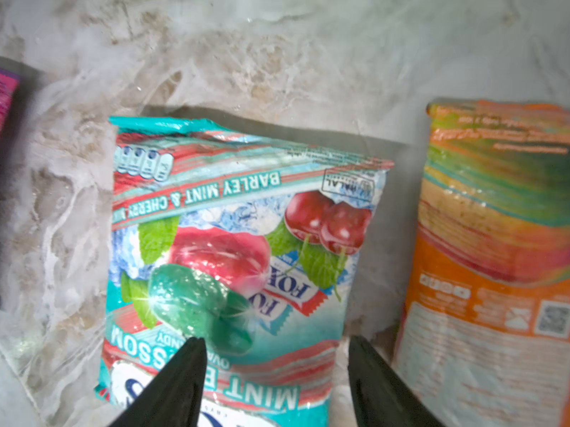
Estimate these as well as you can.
Fingertips to the end orange bag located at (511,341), what's the distance? No need to be exact. approx. 0.08 m
